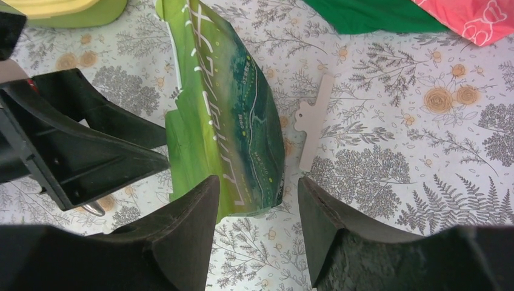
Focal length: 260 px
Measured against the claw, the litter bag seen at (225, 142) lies left.
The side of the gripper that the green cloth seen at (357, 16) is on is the right.
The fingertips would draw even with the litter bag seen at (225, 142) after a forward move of 50 millimeters.
